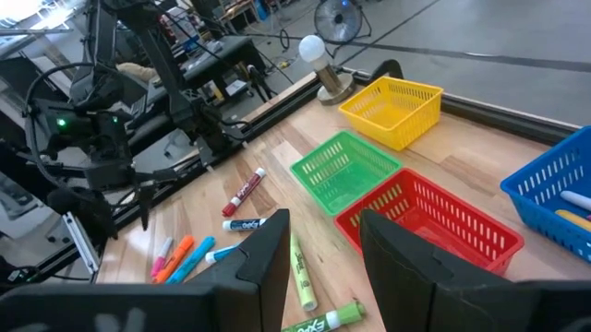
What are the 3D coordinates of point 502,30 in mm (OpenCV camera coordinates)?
(1564, -1039, 2246)

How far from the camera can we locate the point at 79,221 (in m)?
0.677

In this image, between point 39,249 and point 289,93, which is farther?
point 39,249

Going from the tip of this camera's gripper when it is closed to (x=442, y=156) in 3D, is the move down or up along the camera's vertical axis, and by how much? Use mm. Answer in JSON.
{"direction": "up", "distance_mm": 35}

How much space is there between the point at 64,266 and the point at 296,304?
67.3 centimetres

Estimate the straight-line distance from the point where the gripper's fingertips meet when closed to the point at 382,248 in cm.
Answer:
3.0

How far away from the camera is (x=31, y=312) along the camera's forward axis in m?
0.036

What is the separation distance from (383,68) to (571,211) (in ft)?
1.472

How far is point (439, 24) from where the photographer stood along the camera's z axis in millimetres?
2808

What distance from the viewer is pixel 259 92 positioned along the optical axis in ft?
5.556

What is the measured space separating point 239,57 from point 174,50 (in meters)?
0.384

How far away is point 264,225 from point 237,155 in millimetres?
657

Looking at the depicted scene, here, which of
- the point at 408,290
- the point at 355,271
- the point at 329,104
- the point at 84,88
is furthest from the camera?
the point at 329,104

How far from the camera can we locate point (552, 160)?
0.291m

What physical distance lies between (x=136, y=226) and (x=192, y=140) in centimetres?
24.2

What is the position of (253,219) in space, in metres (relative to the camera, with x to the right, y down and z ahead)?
(-0.070, 0.084, 0.493)

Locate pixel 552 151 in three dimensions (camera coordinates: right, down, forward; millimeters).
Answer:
(249, -16, 288)

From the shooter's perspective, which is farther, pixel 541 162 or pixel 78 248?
pixel 78 248

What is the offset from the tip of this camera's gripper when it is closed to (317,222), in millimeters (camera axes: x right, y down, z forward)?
(20, 63, 334)

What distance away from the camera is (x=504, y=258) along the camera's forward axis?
232 mm

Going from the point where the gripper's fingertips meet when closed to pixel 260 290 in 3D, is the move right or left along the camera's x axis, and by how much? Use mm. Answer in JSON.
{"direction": "left", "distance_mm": 18}

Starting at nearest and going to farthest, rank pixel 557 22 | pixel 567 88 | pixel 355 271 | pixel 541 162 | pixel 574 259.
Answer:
1. pixel 574 259
2. pixel 541 162
3. pixel 355 271
4. pixel 567 88
5. pixel 557 22

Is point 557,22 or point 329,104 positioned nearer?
point 329,104

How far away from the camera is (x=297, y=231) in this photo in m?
0.446

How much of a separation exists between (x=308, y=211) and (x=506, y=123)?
0.299 meters

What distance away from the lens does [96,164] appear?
44.7cm

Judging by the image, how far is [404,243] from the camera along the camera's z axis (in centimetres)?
7.6
